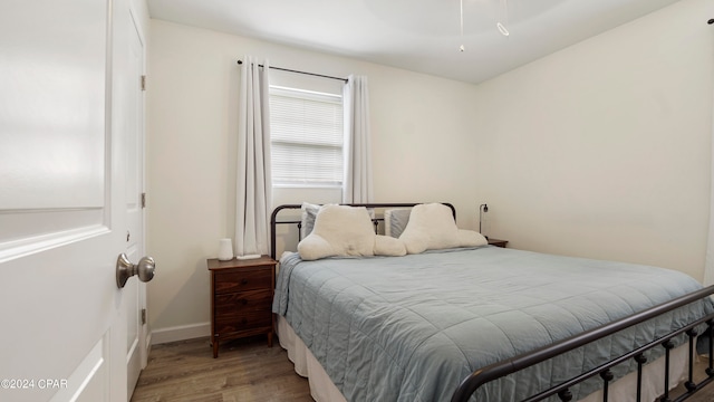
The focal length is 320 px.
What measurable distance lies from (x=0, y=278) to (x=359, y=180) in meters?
2.99

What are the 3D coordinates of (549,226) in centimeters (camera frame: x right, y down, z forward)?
(198, 26, 326)

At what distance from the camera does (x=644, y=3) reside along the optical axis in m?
2.42

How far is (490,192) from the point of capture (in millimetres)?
3965

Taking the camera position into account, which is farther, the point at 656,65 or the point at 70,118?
the point at 656,65

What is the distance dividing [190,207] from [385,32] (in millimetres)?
2295

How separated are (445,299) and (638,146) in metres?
2.45

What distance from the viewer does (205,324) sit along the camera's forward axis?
2.74 metres

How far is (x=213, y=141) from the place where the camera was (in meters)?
2.79

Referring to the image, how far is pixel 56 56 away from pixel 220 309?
89.5 inches

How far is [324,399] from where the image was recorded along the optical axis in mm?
1668

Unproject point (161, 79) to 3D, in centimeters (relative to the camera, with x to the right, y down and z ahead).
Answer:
(-161, -100, 261)

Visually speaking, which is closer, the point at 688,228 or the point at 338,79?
the point at 688,228

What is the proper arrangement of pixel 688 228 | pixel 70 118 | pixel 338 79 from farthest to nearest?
pixel 338 79, pixel 688 228, pixel 70 118

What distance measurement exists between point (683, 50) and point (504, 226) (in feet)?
6.91

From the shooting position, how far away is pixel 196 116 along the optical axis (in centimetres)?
273

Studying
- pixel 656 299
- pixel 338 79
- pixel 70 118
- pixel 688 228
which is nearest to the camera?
pixel 70 118

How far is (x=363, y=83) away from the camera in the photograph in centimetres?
328

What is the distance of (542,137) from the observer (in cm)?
332

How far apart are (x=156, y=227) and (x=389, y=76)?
2768 millimetres

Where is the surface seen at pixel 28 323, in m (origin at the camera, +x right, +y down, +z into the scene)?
(-0.34, 0.13, 0.33)

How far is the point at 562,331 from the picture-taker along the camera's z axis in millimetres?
1168

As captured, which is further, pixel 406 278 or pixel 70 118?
pixel 406 278
